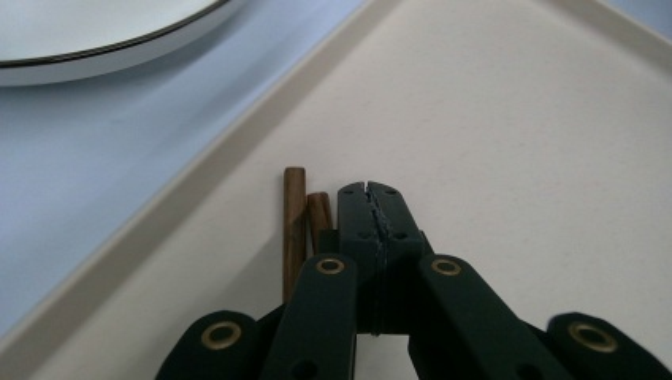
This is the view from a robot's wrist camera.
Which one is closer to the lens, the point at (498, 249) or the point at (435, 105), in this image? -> Should be the point at (498, 249).
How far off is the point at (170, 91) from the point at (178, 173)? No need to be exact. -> About 0.04m.
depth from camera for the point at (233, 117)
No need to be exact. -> About 0.13m.
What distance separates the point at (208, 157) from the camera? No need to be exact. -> Roughly 0.11m.
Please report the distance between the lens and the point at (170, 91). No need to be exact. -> Close to 0.13m.
